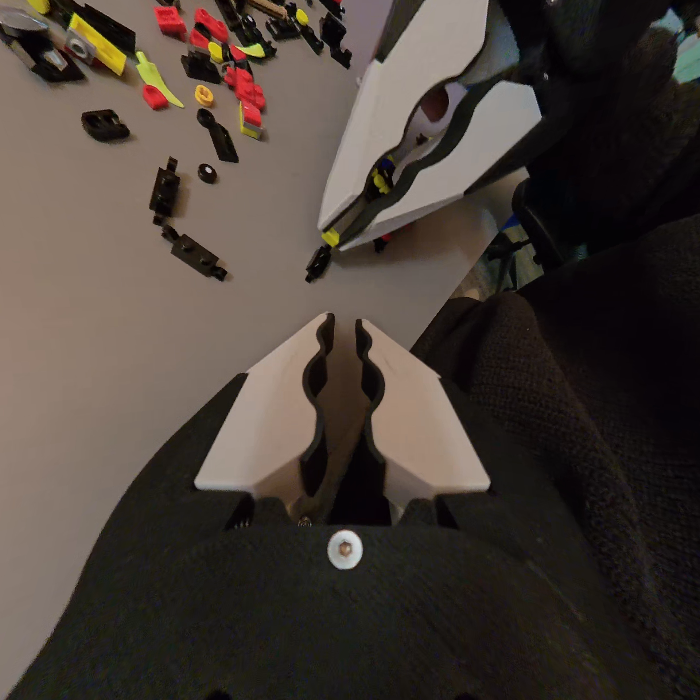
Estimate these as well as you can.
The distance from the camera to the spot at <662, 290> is 18.4 centimetres.
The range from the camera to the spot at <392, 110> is 11.4 centimetres.
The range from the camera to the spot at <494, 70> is 13.0 centimetres.
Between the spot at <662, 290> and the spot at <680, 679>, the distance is 19.0 centimetres.
